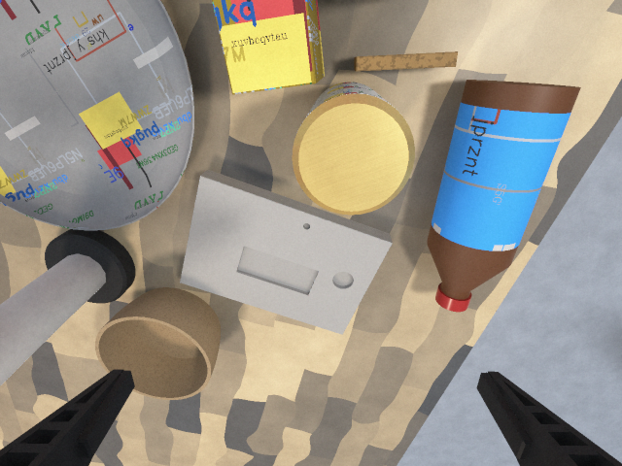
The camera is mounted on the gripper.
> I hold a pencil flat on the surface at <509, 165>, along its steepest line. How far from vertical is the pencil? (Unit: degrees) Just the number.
80
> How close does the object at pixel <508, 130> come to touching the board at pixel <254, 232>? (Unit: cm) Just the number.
3.1
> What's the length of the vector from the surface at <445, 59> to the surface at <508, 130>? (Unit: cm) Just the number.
6.5
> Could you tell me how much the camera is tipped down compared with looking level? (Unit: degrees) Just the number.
62
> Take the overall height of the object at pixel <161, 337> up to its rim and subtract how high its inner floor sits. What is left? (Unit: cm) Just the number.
5.1
